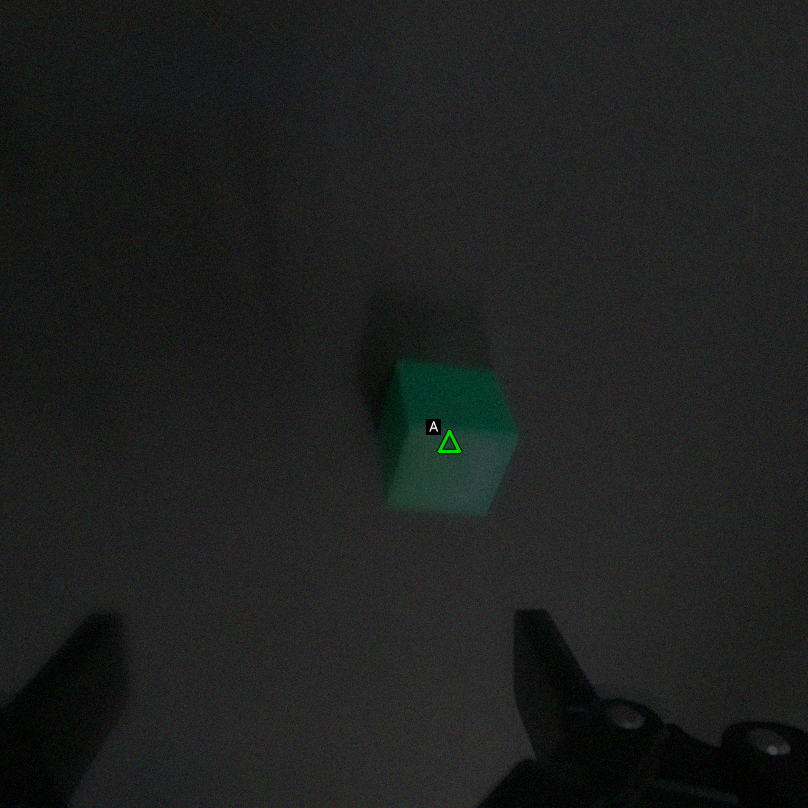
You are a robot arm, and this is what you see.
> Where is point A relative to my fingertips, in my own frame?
Using the gripper's own axes, the move from the fingertips to point A is 3.6 cm to the right, 4.7 cm up and 4.2 cm forward.
